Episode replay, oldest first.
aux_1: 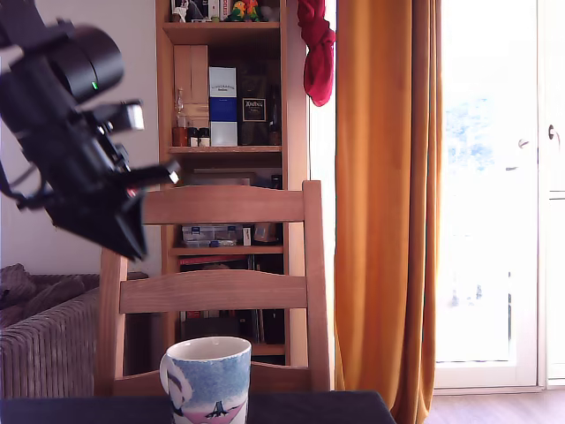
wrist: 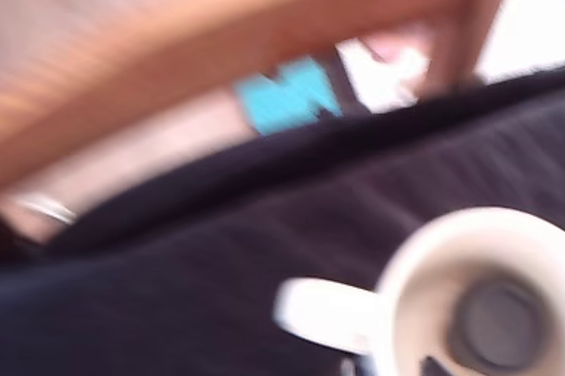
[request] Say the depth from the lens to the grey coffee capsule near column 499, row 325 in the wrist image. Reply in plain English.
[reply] Around 23.6 centimeters.
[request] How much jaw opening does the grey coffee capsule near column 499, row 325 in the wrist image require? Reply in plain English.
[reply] Maybe 3.4 centimeters.
